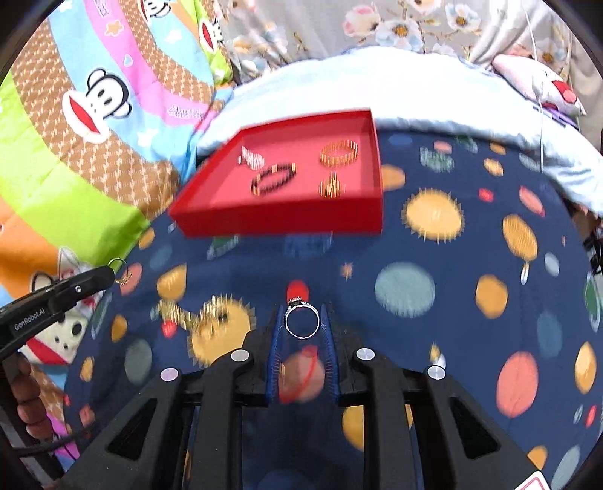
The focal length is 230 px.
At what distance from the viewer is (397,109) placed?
1.085 ft

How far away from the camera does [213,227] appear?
0.828 ft

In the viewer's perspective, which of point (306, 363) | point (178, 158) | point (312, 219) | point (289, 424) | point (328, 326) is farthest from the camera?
point (178, 158)

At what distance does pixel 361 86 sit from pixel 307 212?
1.575 ft

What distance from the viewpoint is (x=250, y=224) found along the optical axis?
0.236m

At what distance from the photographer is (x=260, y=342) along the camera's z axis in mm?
90

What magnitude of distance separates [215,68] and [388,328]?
1051mm

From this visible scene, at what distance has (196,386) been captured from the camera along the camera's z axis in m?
0.065

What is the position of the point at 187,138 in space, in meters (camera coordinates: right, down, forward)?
(-0.259, -0.258, 0.433)

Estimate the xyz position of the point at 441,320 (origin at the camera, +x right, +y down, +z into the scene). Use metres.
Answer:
(0.105, 0.050, 0.150)

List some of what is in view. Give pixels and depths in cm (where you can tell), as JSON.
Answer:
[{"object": "gold watch", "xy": [177, 315], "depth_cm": 21.1}, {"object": "silver ring", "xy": [302, 322]}]

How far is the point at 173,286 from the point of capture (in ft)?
0.749

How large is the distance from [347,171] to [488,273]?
0.211 metres

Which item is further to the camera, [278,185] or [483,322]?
[278,185]

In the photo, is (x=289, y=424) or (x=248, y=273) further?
(x=248, y=273)

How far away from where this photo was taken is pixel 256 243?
0.244m

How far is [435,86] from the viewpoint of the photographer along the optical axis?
429mm

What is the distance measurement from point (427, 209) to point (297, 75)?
825mm
